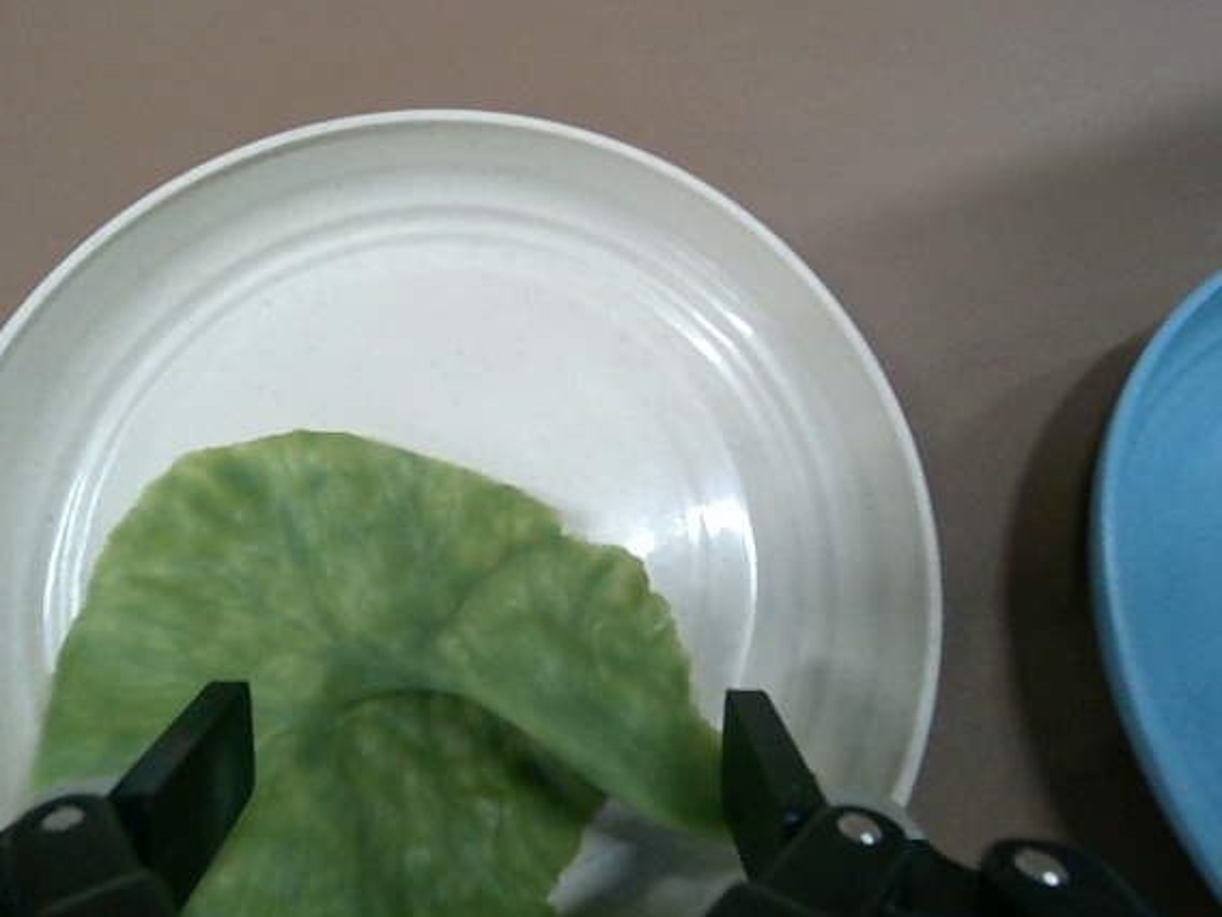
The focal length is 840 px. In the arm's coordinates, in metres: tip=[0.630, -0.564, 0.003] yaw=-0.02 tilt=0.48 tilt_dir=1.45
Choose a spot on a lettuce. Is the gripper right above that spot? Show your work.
Lettuce: at (373, 689)
Going straight down, the gripper lands at: (487, 731)
Error right in the picture ≈ -0.023 m
Error up in the picture ≈ 0.008 m
Picture right, in the arm's axes = (cos(yaw), sin(yaw)) = (cos(-0.02), sin(-0.02)) = (1.000, -0.020)
Picture up, in the arm's axes = (-sin(yaw), cos(yaw)) = (0.020, 1.000)
Move = error right * picture right + error up * picture up = -0.023 * (1.000, -0.020) + 0.008 * (0.020, 1.000) = (-0.023, 0.008) m
Goal = tip + move = (0.630, -0.564) + (-0.023, 0.008) = (0.607, -0.556) m
Length of the move = sqrt((-0.023)^2 + 0.008^2) = 0.024 m
Lined up (within 0.02 m)? 0.024 >= 0.02, so no
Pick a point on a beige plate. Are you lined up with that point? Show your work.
Beige plate: at (491, 278)
Going straight down, the gripper lands at: (487, 731)
Error right in the picture ≈ 0.000 m
Error up in the picture ≈ 0.103 m
Picture right, in the arm's axes = (cos(yaw), sin(yaw)) = (cos(-0.02), sin(-0.02)) = (1.000, -0.020)
Picture up, in the arm's axes = (-sin(yaw), cos(yaw)) = (0.020, 1.000)
Move = error right * picture right + error up * picture up = 0.000 * (1.000, -0.020) + 0.103 * (0.020, 1.000) = (0.002, 0.103) m
Goal = tip + move = (0.630, -0.564) + (0.002, 0.103) = (0.632, -0.461) m
Length of the move = sqrt(0.002^2 + 0.103^2) = 0.103 m
Lined up (within 0.02 m)? 0.103 >= 0.02, so no
